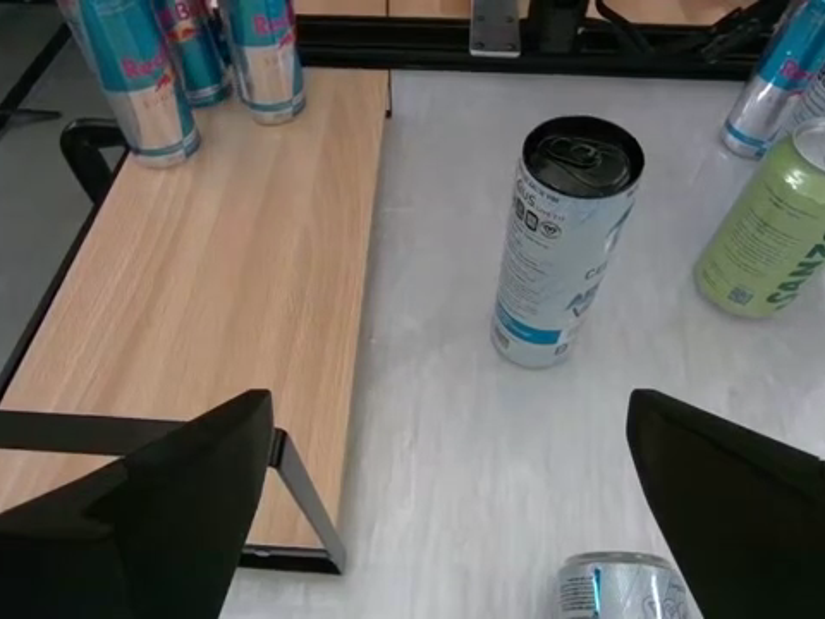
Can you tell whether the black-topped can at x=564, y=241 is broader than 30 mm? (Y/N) Y.
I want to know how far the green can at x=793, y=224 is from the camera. About 313 mm.
